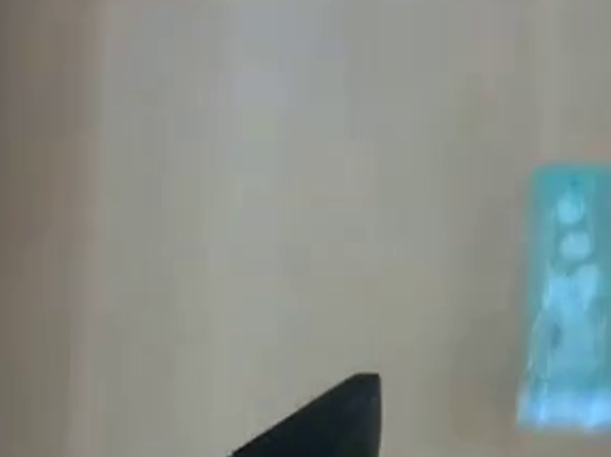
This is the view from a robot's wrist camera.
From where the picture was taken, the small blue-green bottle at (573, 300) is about 16.8 centimetres away.
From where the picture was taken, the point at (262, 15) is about 22.0 centimetres away.
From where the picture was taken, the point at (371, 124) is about 20.2 centimetres away.
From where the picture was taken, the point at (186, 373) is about 21.6 centimetres away.
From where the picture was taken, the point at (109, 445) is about 22.4 centimetres away.
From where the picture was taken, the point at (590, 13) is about 18.0 centimetres away.
